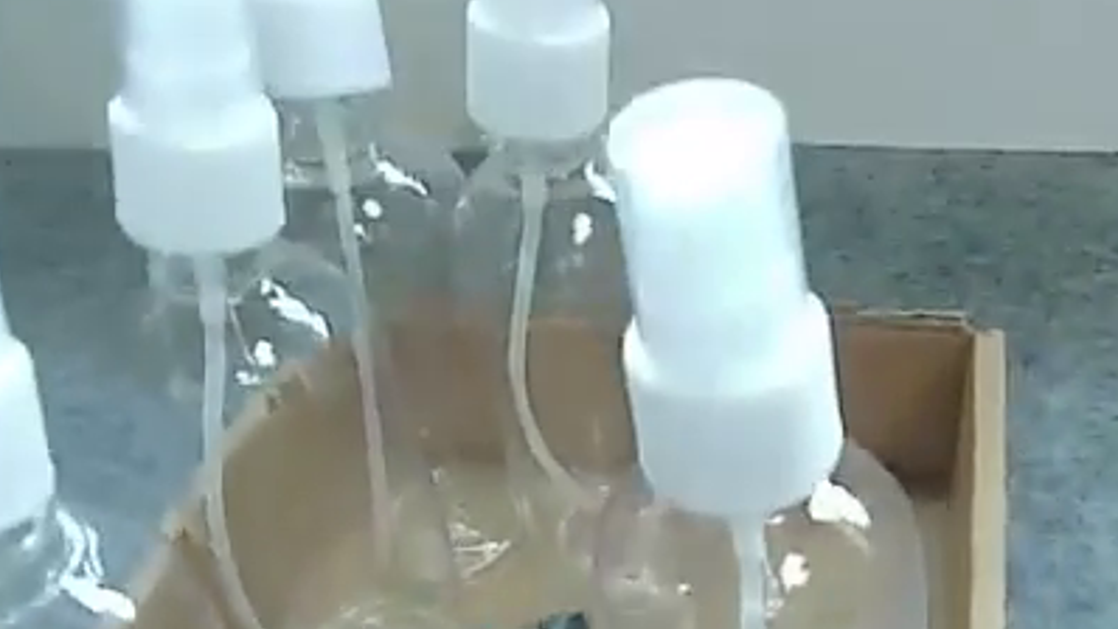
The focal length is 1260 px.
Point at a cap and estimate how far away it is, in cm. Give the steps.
Position in the image: (728, 335)
Opposite edges: (634, 309), (807, 287)
Span in the image = √((807 − 634)² + (309 − 287)²) = 174 px
True span ≈ 1.9 cm
Distance = focal length × true span / span in the image = 1260 × 1.9 / 174 = 13.8 cm
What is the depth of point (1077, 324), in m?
0.321
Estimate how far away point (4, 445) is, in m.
0.135
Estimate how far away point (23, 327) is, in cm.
36.7
